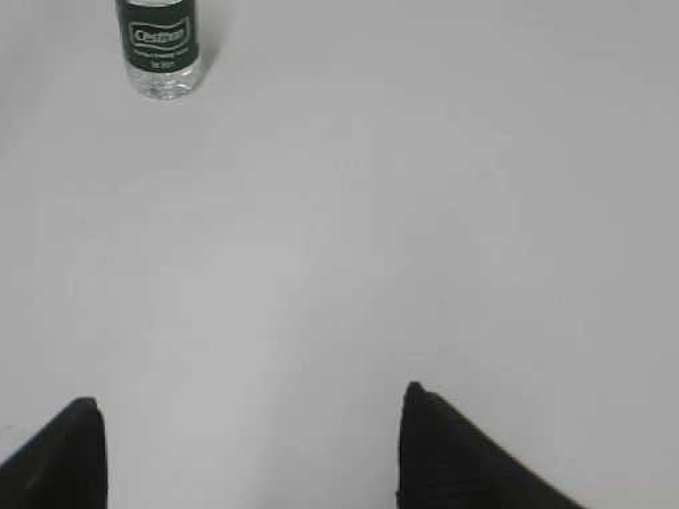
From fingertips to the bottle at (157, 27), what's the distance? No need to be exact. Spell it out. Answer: Three hundred seventy-three millimetres.
